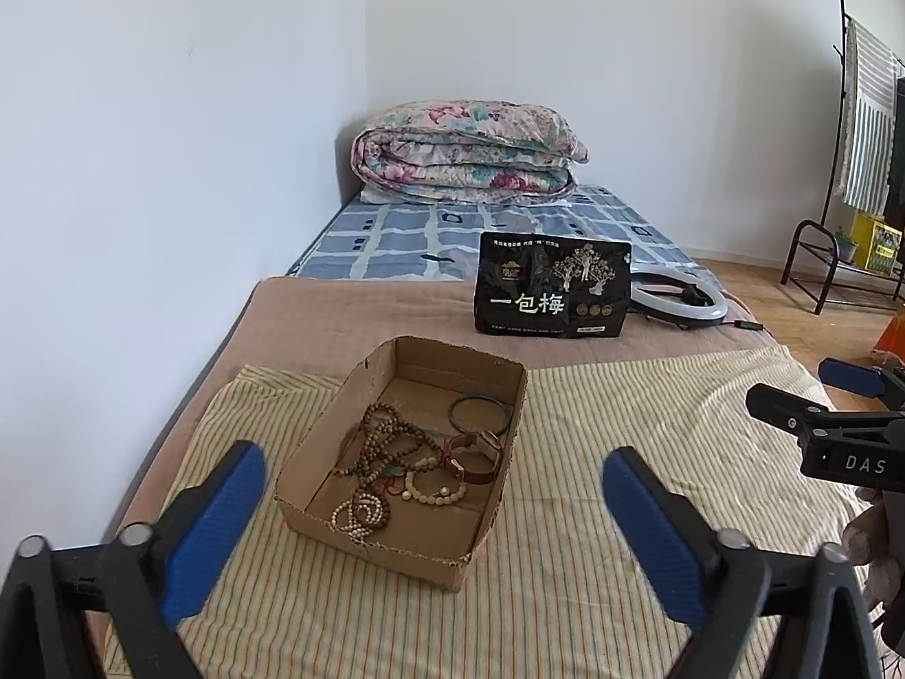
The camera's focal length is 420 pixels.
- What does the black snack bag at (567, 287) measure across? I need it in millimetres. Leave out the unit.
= 147
